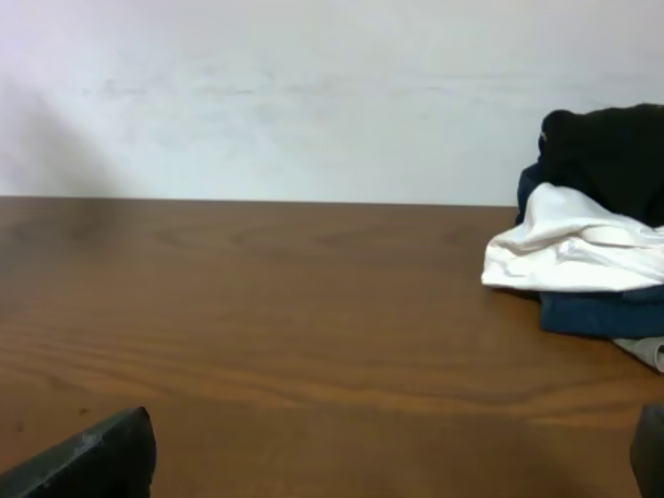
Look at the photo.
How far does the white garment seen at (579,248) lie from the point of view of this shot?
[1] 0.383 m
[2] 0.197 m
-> [1]
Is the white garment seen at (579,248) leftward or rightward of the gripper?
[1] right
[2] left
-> [1]
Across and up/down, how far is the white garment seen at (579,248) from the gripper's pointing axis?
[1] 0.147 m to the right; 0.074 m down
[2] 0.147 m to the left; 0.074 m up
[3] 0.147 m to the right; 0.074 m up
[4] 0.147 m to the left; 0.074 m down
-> [1]
